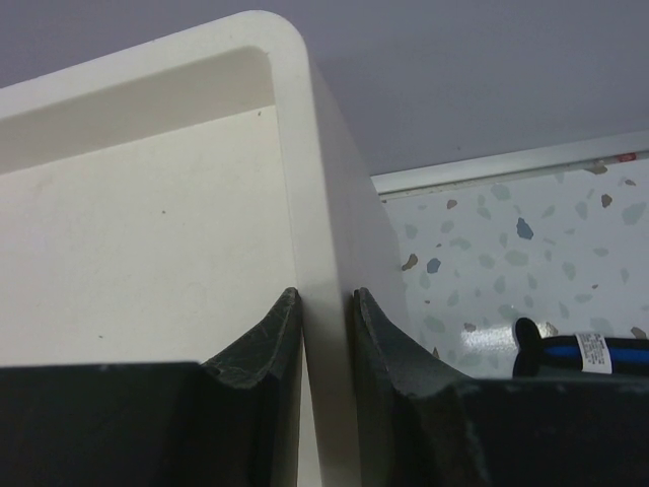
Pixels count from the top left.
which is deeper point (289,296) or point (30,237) point (30,237)
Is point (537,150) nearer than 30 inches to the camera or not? yes
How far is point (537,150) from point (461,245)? approx. 4.8 inches
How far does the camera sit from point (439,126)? approx. 15.1 inches
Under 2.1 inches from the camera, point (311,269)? no
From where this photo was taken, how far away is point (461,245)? approx. 15.0 inches
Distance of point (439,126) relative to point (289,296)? approx. 12.3 inches
